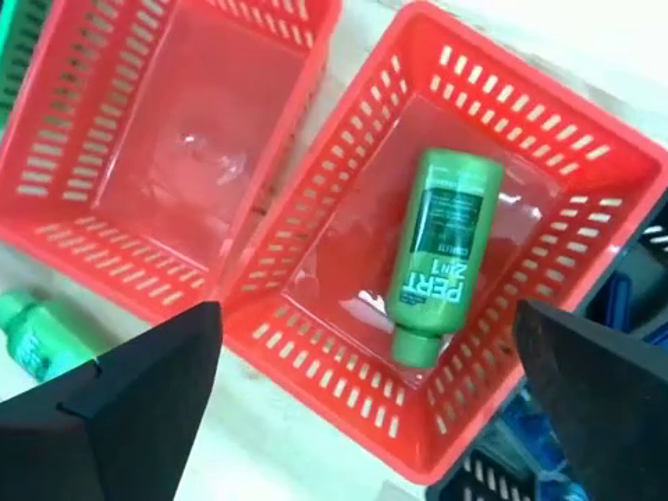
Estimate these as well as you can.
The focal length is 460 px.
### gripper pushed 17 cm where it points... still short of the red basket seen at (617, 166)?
no

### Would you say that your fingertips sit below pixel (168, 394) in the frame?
no

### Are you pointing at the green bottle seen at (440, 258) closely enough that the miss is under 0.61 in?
no

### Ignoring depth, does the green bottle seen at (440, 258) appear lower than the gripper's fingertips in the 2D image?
no

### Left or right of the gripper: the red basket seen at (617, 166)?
right

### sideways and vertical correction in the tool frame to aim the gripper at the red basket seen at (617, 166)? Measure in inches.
right by 3.8 and up by 1.0

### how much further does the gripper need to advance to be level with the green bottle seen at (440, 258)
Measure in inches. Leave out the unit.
3.4

